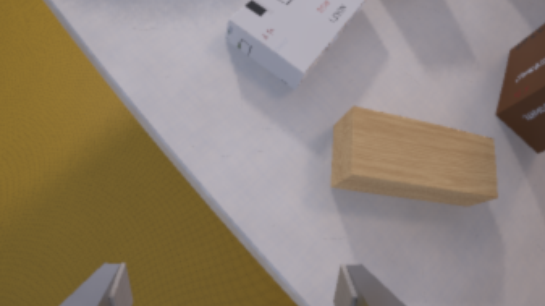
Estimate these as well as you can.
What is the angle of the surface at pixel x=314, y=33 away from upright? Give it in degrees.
90
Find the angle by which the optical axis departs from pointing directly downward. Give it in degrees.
21
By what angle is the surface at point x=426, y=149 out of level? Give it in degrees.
0
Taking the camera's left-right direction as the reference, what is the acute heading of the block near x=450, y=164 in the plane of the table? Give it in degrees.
6
